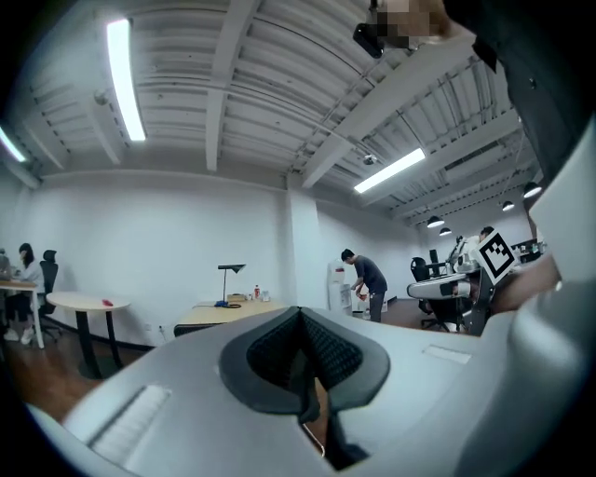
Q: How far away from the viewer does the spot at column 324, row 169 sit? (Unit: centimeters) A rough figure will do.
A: Its depth is about 211 centimeters.
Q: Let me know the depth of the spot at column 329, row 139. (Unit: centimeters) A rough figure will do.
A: I'd estimate 182 centimeters.
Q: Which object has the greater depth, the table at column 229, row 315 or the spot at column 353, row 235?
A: Probably the spot at column 353, row 235.
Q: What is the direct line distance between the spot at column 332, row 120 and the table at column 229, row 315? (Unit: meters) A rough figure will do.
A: Approximately 2.62 meters.
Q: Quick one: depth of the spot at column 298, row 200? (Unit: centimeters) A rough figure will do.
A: I'd estimate 246 centimeters.
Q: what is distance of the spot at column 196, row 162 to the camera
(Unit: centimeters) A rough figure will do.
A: It's roughly 181 centimeters from the lens.
